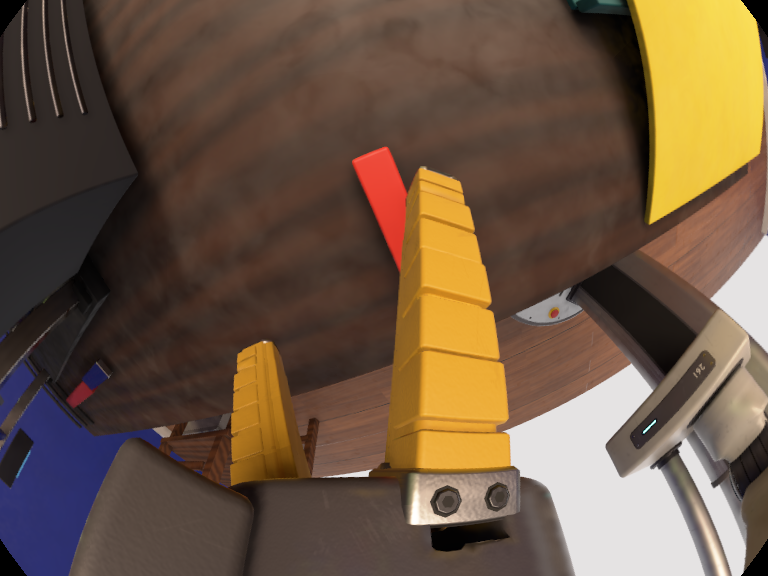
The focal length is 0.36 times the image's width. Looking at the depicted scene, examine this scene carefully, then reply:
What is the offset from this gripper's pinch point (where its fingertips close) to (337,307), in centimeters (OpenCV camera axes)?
(-3.4, -0.4, 7.1)

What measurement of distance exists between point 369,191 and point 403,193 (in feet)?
0.063

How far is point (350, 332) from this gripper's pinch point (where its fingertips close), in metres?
0.089

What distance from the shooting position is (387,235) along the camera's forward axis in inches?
6.36

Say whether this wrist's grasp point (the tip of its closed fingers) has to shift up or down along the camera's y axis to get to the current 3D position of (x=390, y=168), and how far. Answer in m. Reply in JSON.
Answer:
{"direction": "up", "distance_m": 0.084}

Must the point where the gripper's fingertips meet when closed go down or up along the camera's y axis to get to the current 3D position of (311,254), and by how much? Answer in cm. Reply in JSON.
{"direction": "up", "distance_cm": 4.2}

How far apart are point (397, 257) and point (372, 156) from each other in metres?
0.062

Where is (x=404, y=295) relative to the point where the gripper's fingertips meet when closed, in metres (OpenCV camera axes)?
(0.007, -0.017, -0.073)

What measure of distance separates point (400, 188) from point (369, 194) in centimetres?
1.8

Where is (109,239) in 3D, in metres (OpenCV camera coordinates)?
(-0.264, -0.047, 0.169)

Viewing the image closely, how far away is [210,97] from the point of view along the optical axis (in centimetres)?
12.9

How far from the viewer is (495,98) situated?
139 millimetres

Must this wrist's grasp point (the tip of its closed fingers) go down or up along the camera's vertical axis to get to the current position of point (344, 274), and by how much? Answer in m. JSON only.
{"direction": "up", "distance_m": 0.028}

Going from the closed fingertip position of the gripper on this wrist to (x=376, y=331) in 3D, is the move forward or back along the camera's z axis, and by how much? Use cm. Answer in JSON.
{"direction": "forward", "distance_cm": 8.4}

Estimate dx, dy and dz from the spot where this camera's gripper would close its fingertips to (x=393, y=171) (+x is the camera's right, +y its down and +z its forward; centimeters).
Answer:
(0.7, -8.3, 0.3)

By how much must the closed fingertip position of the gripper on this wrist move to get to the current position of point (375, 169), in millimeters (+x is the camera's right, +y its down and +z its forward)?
(-3, -84, 2)

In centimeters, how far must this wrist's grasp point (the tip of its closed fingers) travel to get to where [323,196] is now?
9.2

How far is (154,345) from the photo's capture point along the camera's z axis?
23.1 cm

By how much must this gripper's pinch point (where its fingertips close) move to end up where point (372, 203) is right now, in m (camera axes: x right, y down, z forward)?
(-0.005, -0.067, 0.012)

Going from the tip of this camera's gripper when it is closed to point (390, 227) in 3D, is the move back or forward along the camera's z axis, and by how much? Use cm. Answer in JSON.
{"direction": "forward", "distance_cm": 1.9}
